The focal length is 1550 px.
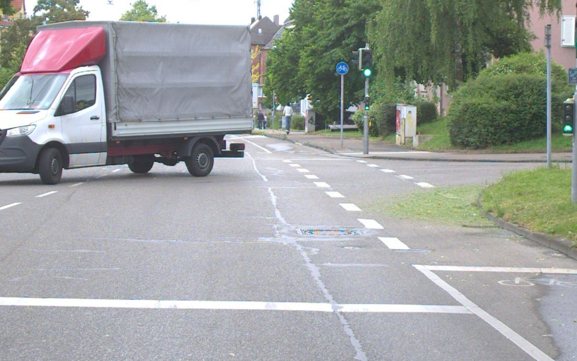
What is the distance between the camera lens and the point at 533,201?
2343 centimetres

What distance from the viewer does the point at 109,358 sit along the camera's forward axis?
384 inches

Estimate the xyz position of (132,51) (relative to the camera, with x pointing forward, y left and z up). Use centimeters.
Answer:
(3062, 310, 254)

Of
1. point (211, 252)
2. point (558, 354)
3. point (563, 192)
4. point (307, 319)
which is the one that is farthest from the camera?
point (563, 192)

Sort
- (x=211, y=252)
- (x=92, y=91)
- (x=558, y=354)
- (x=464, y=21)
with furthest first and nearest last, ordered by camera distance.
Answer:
(x=464, y=21) > (x=92, y=91) > (x=211, y=252) > (x=558, y=354)

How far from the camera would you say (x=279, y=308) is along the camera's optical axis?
12.4 metres

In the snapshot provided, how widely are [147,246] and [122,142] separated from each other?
43.4ft

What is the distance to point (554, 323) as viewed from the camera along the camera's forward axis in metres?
12.0

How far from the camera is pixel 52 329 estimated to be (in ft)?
35.9

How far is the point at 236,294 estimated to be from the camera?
13.3 metres

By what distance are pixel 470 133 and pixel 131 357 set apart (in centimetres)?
3687

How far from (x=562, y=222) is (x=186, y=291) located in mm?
7939

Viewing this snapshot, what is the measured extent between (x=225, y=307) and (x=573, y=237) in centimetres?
755

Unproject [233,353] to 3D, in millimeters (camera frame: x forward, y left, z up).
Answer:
(10179, 365, -1128)

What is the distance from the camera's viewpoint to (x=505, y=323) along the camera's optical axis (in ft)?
39.2

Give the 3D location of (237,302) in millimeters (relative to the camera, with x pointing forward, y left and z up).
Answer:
(12721, 424, -995)

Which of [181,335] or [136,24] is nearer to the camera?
[181,335]

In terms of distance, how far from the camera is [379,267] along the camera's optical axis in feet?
52.4

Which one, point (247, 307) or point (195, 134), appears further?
point (195, 134)

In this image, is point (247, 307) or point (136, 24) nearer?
point (247, 307)

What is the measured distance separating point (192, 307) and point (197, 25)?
20251 mm

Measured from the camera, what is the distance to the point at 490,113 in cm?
4471

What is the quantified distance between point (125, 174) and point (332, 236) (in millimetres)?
13597
